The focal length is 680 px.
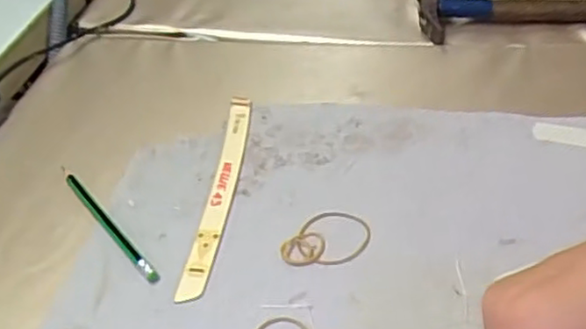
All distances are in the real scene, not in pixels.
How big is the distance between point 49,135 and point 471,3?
1.293 ft

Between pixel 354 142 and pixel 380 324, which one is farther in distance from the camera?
pixel 354 142

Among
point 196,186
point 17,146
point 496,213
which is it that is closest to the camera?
point 496,213

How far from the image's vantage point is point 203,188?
49.9 cm

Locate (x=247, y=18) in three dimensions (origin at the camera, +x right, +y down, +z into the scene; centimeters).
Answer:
(-4.5, -14.5, 67.5)

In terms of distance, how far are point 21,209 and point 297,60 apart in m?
0.271

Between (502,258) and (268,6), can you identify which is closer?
(502,258)

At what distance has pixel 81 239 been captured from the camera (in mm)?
471

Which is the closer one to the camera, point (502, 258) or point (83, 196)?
point (502, 258)

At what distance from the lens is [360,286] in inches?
16.53

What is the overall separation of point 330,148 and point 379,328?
162 millimetres

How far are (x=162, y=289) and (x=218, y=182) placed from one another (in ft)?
0.321

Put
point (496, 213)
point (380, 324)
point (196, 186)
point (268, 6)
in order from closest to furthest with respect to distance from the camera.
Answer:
point (380, 324)
point (496, 213)
point (196, 186)
point (268, 6)

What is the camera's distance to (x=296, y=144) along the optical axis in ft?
1.734

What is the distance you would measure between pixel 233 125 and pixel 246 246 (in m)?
0.128

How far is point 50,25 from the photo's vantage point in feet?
2.196

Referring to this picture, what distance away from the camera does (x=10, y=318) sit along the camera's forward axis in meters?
0.430

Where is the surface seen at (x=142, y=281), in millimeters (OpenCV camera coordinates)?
(-98, 76, 441)

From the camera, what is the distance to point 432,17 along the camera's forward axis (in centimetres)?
60.7

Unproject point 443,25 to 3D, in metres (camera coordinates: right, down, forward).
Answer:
(0.139, -0.128, 0.626)

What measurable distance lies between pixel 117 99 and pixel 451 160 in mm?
301

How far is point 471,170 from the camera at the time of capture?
0.487 m

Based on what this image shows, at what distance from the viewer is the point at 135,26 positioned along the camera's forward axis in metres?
0.674
